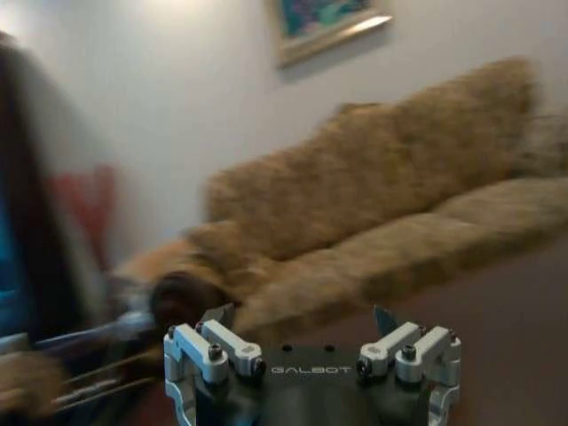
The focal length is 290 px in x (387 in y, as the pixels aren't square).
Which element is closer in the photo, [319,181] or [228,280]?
[228,280]

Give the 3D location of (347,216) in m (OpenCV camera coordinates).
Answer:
(0.349, 0.000, 1.663)

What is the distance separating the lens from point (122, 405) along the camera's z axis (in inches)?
52.38

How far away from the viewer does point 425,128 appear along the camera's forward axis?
5.417ft

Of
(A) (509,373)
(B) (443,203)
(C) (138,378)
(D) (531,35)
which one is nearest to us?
(A) (509,373)

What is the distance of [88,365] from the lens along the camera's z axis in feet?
4.32

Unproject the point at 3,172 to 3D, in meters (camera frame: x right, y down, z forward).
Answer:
(-1.764, -0.205, 1.779)

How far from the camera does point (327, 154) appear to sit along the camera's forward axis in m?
1.73

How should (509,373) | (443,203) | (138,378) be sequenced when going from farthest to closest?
(443,203) > (138,378) > (509,373)

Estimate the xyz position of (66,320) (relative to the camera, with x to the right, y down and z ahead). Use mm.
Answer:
(-1536, 543, 1977)

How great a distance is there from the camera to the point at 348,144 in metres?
1.72

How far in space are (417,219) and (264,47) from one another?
1299 millimetres

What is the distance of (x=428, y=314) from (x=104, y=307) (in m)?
2.03

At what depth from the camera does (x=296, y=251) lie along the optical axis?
166.3 centimetres

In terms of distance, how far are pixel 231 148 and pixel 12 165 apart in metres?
1.39

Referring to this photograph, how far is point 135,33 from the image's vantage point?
1.99 metres

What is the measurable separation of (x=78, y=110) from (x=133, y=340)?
4.956 feet

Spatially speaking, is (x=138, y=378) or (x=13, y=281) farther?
(x=13, y=281)

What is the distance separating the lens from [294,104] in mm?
1987

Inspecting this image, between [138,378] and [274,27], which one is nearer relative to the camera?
[138,378]

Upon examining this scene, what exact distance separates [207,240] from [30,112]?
5.754ft

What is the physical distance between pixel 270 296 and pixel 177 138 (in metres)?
1.28

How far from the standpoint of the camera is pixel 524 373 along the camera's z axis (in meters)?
0.40
